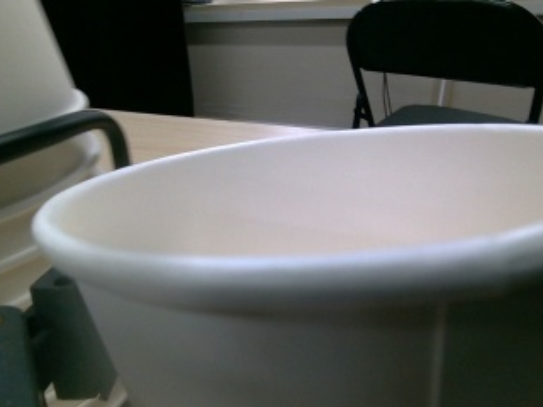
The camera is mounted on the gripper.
[request] From the camera, how far is the point at (99,39)?
[reply] approx. 105.6cm
[request] What is the depth value of the point at (179,105)?
[reply] approx. 141.8cm
[request] Which of the point at (375,287) and the point at (238,53) is at the front, depth-wise?
[reply] the point at (375,287)
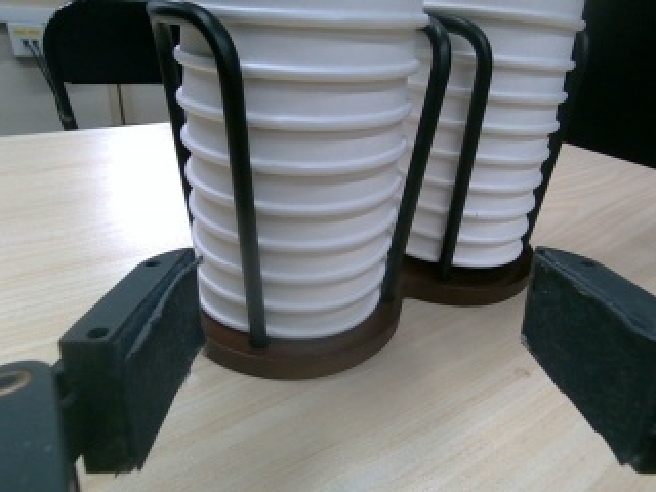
[request] From the camera, how far is the point at (78,111)?
[reply] approx. 134.5cm
[request] What is the depth value of the point at (372,253)?
[reply] approx. 17.8cm
[request] Which of the point at (575,316) and the point at (593,435) is at the front, depth-wise?
[reply] the point at (575,316)
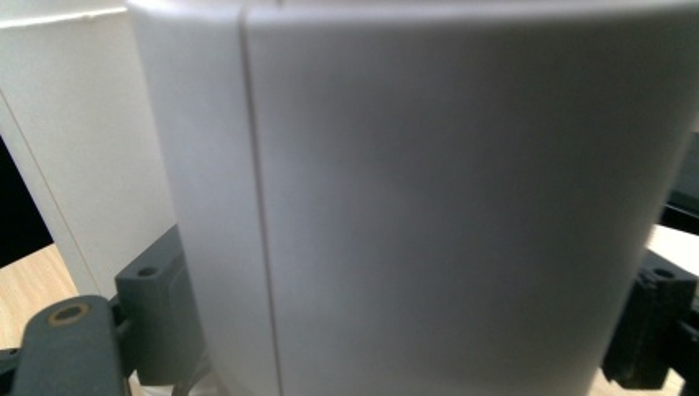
[request] From the camera, how far is the point at (28,167)?
[reply] approx. 10.2cm
[request] What is the depth value of the point at (154,254)?
[reply] approx. 7.3cm
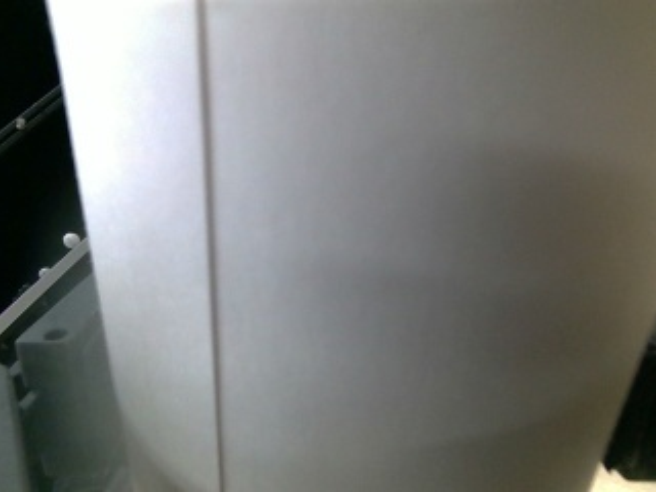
[request] From the camera, how far is the point at (11,58)?
[reply] approx. 97.3cm
[request] What is the depth value of the point at (48,413)?
[reply] approx. 6.5cm
